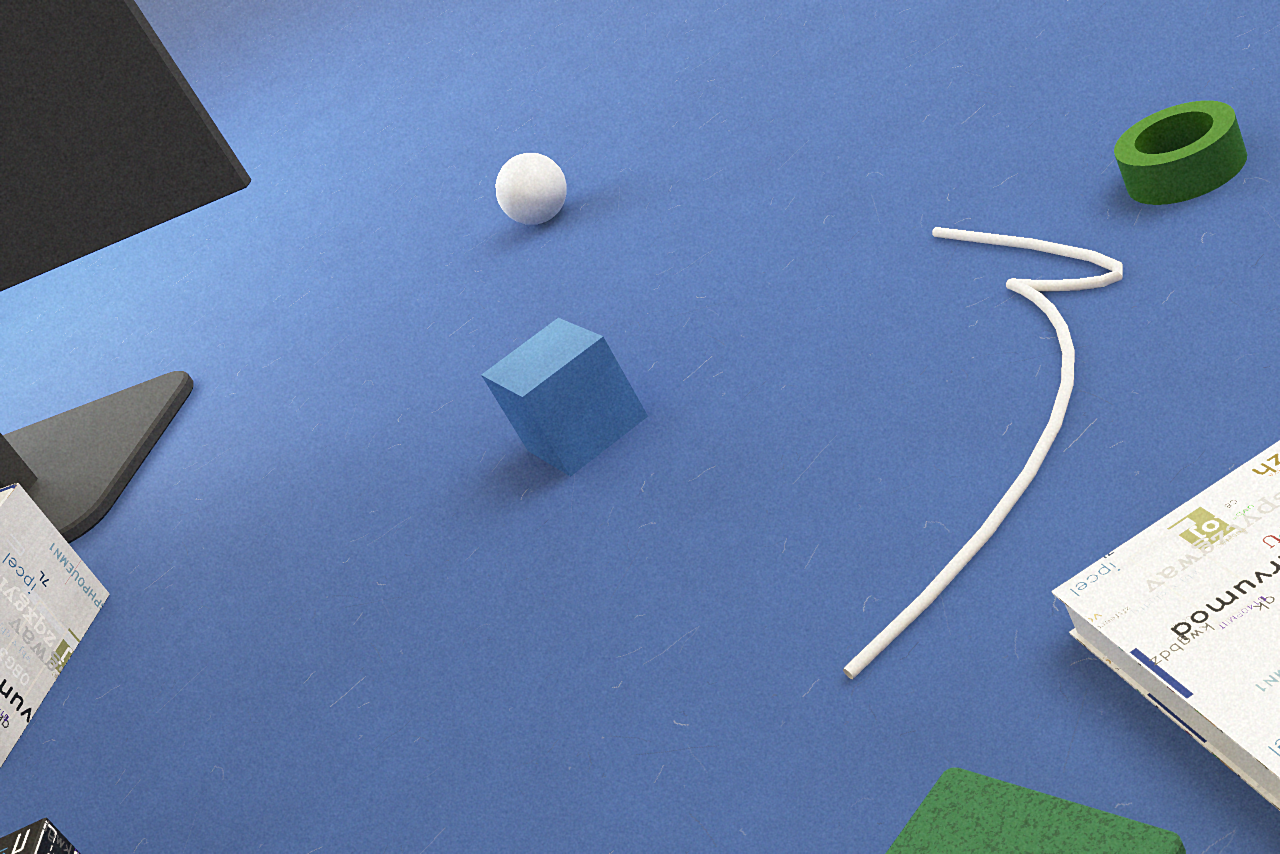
distance camera the ball at (531,188)
I need it in millimetres. Digits only.

929

Going by depth from the camera, is the point at (1173,460) the nearer one relative to the block at (565,395)? Return a boolean.

true

Determine the distance from the block at (565,395) to the ball at (531,188). I need it in millimetres. Digits only.

283

